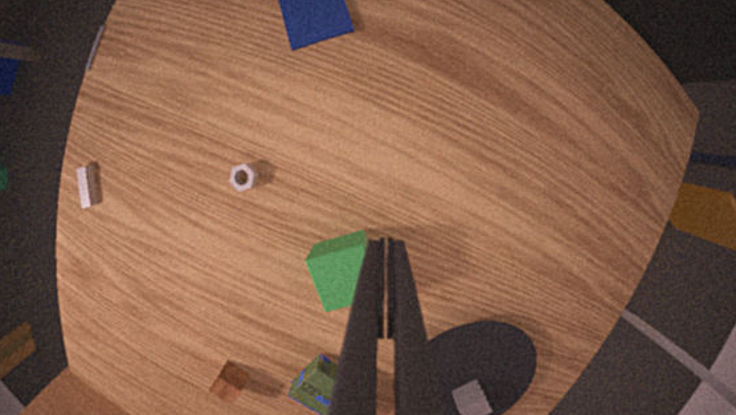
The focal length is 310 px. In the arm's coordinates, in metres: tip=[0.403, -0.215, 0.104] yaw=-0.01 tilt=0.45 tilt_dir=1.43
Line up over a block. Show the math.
Block: pixel (336, 268)
Where the gripper would land: (374, 191)
Gap right in the image ~ -0.035 m
Gap up in the image ~ -0.062 m
Image right, in the arm's axes = (cos(yaw), sin(yaw)) = (cos(-0.01), sin(-0.01)) = (1.000, -0.010)
Image up, in the arm's axes = (-sin(yaw), cos(yaw)) = (0.010, 1.000)
Move = gap right * image right + gap up * image up = -0.035 * (1.000, -0.010) + (-0.062) * (0.010, 1.000) = (-0.036, -0.062) m
Target = tip + move = (0.403, -0.215) + (-0.036, -0.062) = (0.367, -0.277) m
Length of the move = sqrt((-0.036)**2 + (-0.062)**2) = 0.072 m
Already lined up (within 0.02 m)? 0.072 >= 0.02, so no
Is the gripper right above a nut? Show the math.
Nut: pixel (238, 182)
Where the gripper would land: (374, 191)
Gap right in the image ~ -0.143 m
Gap up in the image ~ 0.015 m
Image right, in the arm's axes = (cos(yaw), sin(yaw)) = (cos(-0.01), sin(-0.01)) = (1.000, -0.010)
Image up, in the arm's axes = (-sin(yaw), cos(yaw)) = (0.010, 1.000)
Move = gap right * image right + gap up * image up = -0.143 * (1.000, -0.010) + 0.015 * (0.010, 1.000) = (-0.143, 0.016) m
Target = tip + move = (0.403, -0.215) + (-0.143, 0.016) = (0.260, -0.199) m
Length of the move = sqrt((-0.143)**2 + 0.016**2) = 0.144 m
Lined up (within 0.02 m)? 0.144 >= 0.02, so no
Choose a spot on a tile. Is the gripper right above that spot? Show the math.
Tile: pixel (315, 15)
Where the gripper would land: (374, 191)
Gap right in the image ~ -0.062 m
Gap up in the image ~ 0.189 m
Image right, in the arm's axes = (cos(yaw), sin(yaw)) = (cos(-0.01), sin(-0.01)) = (1.000, -0.010)
Image up, in the arm's axes = (-sin(yaw), cos(yaw)) = (0.010, 1.000)
Move = gap right * image right + gap up * image up = -0.062 * (1.000, -0.010) + 0.189 * (0.010, 1.000) = (-0.060, 0.190) m
Target = tip + move = (0.403, -0.215) + (-0.060, 0.190) = (0.343, -0.025) m
Length of the move = sqrt((-0.060)**2 + 0.190**2) = 0.199 m
Lined up (within 0.02 m)? 0.199 >= 0.02, so no
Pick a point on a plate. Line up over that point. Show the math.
Plate: pixel (483, 362)
Where the gripper would land: (374, 191)
Gap right in the image ~ 0.143 m
Gap up in the image ~ -0.225 m
Image right, in the arm's axes = (cos(yaw), sin(yaw)) = (cos(-0.01), sin(-0.01)) = (1.000, -0.010)
Image up, in the arm's axes = (-sin(yaw), cos(yaw)) = (0.010, 1.000)
Move = gap right * image right + gap up * image up = 0.143 * (1.000, -0.010) + (-0.225) * (0.010, 1.000) = (0.141, -0.226) m
Target = tip + move = (0.403, -0.215) + (0.141, -0.226) = (0.544, -0.441) m
Length of the move = sqrt(0.141**2 + (-0.226)**2) = 0.266 m
Already lined up (within 0.02 m)? 0.266 >= 0.02, so no
